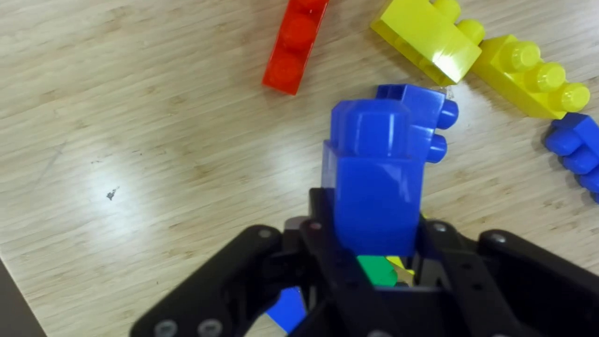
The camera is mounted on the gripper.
To set a cup down right next to the yellow brick @ (527, 80), which side of the image should it go on, right or left?

right

Turn the image upside down: which of the blue studded toy brick @ (573, 138) or the yellow brick @ (527, 80) would now appear higher?

the blue studded toy brick

